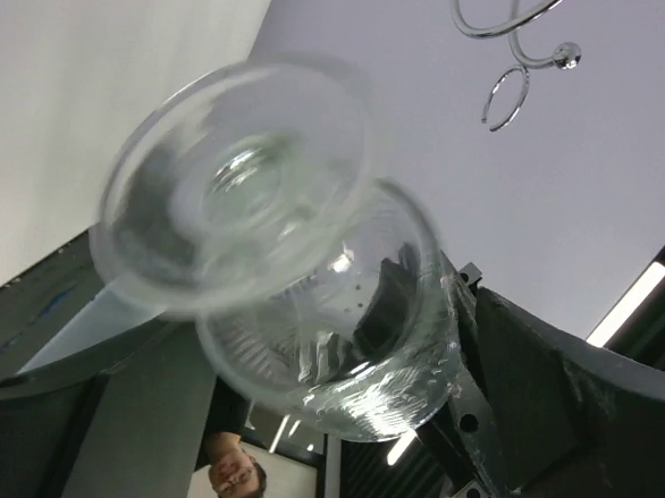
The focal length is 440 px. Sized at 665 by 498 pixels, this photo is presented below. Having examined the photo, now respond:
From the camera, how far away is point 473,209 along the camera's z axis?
2.976 ft

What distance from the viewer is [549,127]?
831 millimetres

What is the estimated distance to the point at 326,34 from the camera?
77.9cm

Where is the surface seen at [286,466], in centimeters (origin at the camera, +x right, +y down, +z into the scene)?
(-44.0, 208.6, 426.2)

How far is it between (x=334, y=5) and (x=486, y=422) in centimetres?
76.4

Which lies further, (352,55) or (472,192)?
(472,192)

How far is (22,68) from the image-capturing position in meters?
0.235

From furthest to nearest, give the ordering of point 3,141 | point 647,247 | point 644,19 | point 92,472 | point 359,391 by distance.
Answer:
1. point 647,247
2. point 644,19
3. point 3,141
4. point 359,391
5. point 92,472

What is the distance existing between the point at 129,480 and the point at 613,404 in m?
0.088

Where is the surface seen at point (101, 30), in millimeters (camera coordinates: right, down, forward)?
(-150, -142, 288)

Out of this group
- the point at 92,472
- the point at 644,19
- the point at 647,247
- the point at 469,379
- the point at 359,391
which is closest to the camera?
the point at 92,472

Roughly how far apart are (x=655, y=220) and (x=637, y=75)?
1.019ft

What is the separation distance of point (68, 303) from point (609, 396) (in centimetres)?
49.8

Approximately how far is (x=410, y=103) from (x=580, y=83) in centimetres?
31.5

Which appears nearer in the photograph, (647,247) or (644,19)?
(644,19)

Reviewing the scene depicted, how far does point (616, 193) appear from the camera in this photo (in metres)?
0.883

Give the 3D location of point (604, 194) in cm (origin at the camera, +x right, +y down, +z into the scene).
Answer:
(55.6, -11.2, 88.3)

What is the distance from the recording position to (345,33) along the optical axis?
2.550 ft

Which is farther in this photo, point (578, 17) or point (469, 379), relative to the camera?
point (578, 17)

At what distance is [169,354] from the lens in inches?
4.12

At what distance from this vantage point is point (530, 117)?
2.705 ft

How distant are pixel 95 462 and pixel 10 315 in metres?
0.341

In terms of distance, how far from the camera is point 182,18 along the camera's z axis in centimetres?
40.6
